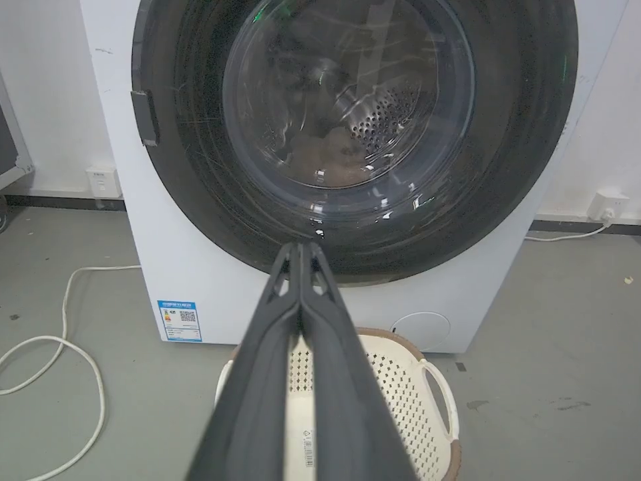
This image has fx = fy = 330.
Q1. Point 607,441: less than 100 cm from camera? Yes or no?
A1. Yes.

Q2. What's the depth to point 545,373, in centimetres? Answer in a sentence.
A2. The z-distance from the camera to point 545,373 is 68 cm.

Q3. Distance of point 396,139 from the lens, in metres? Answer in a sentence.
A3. In camera coordinates, point 396,139 has a depth of 0.46 m.

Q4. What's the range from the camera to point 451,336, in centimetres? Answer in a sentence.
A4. The camera is separated from point 451,336 by 64 cm.

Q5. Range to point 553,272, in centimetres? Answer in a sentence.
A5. Point 553,272 appears at a camera distance of 96 cm.

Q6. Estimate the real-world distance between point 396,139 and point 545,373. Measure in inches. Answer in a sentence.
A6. Between point 396,139 and point 545,373, the distance is 23 in.

